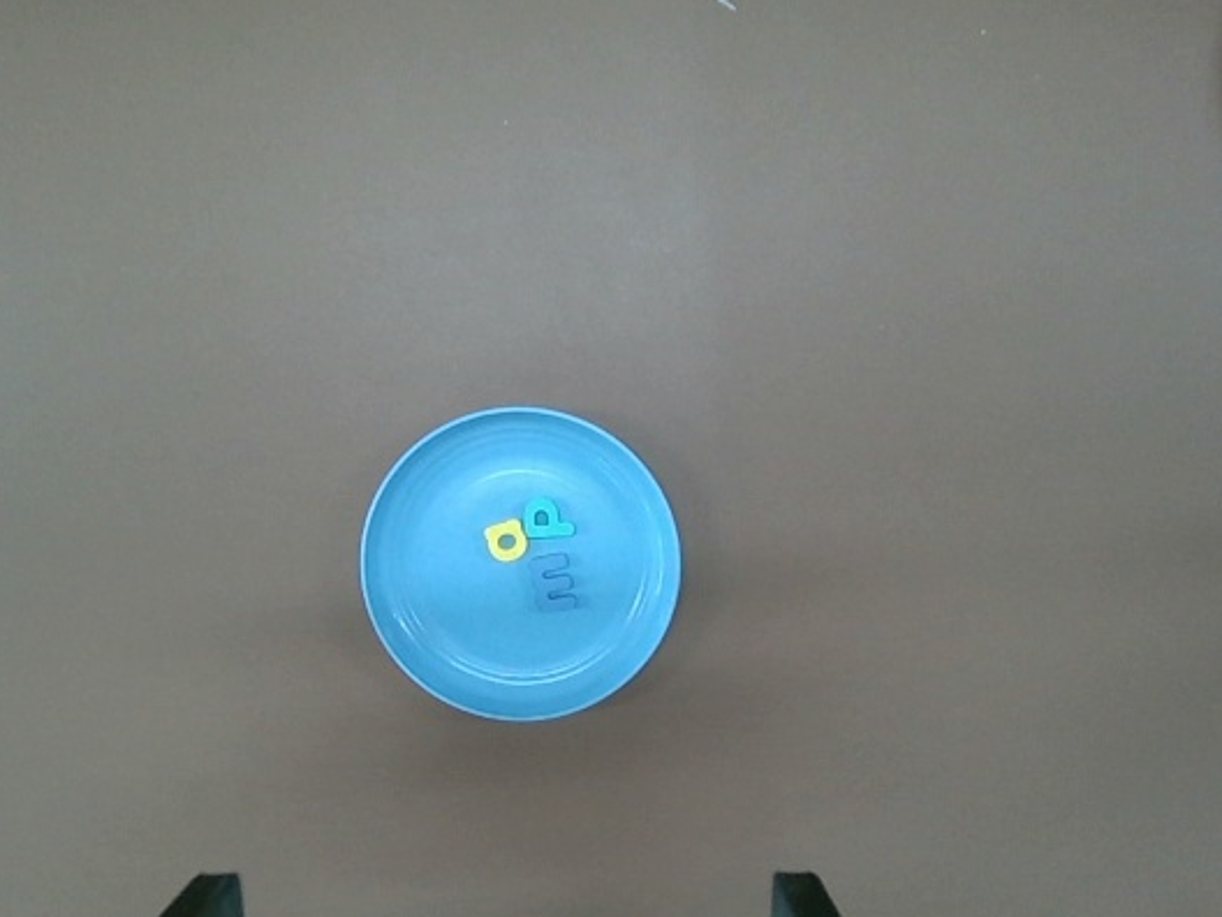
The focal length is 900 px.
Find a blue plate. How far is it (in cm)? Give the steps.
Pixel: (521, 568)
Edge pixels: (409, 452), (631, 674)
Apparent size = sqrt((631 - 409)**2 + (674 - 452)**2) = 314 px
Actual size ~ 19.4 cm
Depth = focal length * actual size / apparent size = 900 * 19.4 / 314 = 55.6 cm
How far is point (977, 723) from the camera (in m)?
0.597
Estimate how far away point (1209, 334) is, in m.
0.553
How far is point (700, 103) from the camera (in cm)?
52.8
